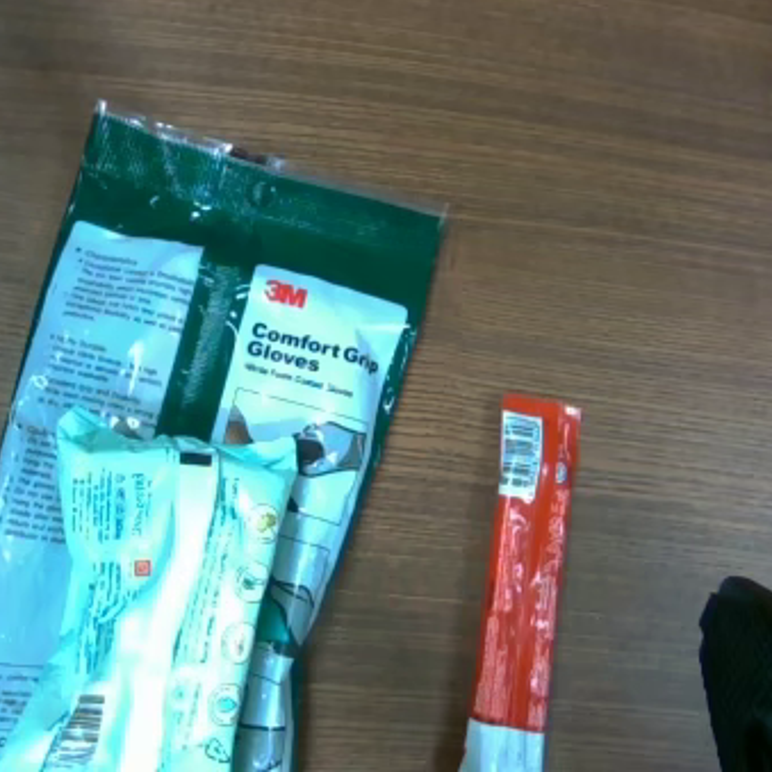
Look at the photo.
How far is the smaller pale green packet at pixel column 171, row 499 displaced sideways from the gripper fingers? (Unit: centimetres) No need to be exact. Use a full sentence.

The arm's lateral step to align the jaws with the smaller pale green packet at pixel column 171, row 499 is 5 cm to the left.

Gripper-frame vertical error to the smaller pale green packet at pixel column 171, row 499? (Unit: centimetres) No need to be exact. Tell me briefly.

You'd move 7 cm down.

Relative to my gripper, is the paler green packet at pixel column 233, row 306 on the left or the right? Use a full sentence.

With the gripper as reference, the paler green packet at pixel column 233, row 306 sits to the left.

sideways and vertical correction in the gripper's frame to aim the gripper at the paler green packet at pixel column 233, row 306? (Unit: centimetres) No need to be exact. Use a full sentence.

The gripper should go 3 cm to the left and 3 cm down.

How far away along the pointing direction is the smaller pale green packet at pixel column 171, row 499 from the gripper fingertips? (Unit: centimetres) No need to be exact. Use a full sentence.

Measured along the approach axis, the fingertips are short of the smaller pale green packet at pixel column 171, row 499 by 12 cm.

